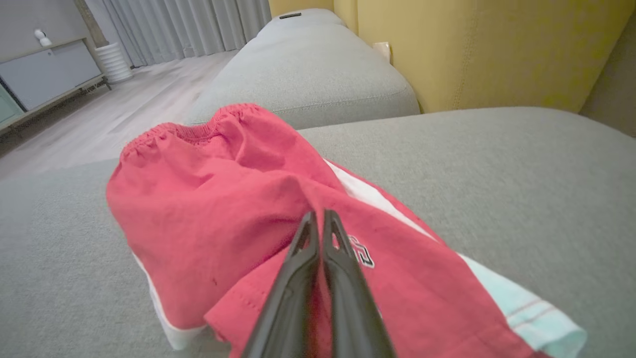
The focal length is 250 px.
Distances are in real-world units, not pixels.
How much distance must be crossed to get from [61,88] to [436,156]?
2.97m

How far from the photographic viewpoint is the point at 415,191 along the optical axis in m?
0.21

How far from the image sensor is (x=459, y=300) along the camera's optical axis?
120mm

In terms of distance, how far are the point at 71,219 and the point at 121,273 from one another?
12.7 cm

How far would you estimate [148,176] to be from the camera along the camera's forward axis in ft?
0.64

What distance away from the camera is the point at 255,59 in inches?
30.24

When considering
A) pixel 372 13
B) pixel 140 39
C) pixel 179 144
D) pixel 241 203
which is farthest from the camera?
pixel 140 39

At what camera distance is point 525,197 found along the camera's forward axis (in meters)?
0.20

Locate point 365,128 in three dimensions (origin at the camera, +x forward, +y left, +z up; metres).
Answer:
(0.331, -0.064, 0.095)

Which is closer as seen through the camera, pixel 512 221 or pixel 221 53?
pixel 512 221

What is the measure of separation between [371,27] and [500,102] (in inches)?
29.68

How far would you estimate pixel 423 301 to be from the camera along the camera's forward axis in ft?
0.40

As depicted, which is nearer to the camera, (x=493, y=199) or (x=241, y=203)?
(x=241, y=203)

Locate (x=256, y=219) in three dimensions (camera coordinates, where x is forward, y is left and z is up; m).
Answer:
(0.122, 0.031, -0.010)

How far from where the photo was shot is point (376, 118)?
536 mm

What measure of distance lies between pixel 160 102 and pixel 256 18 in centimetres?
202.9

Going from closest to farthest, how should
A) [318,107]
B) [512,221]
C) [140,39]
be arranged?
1. [512,221]
2. [318,107]
3. [140,39]

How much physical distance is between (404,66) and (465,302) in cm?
70.0

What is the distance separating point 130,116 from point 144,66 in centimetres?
224.6

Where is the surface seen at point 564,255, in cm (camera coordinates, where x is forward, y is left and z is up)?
(15.5, -16.3, -3.7)

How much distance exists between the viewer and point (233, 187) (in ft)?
0.48

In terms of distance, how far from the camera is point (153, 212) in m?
0.14

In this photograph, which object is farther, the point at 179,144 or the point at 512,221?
the point at 179,144
